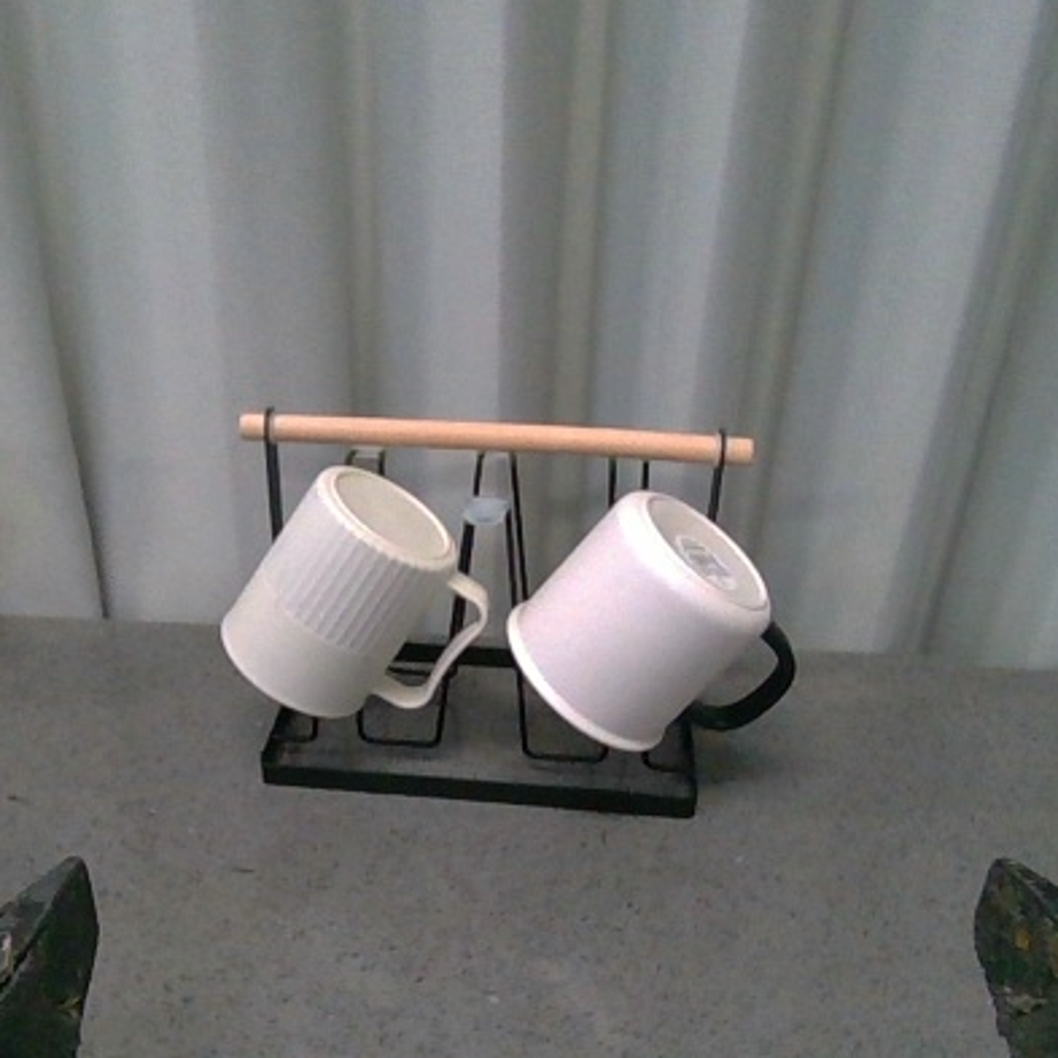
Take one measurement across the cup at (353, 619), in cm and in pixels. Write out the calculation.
Physical size ≈ 11.4 cm
Opposite edges: (294, 709), (427, 510)
Apparent size = sqrt((427 - 294)^2 + (709 - 510)^2) = 239 px
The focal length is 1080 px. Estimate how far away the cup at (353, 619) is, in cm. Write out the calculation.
Distance = focal length * physical size / apparent size = 1080 * 11.4 / 239 = 51.5 cm
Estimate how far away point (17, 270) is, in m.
0.596
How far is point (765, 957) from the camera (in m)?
0.461
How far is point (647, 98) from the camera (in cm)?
56.1
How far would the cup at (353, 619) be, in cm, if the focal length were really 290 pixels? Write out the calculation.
Distance = focal length * physical size / apparent size = 290 * 11.4 / 239 = 13.8 cm
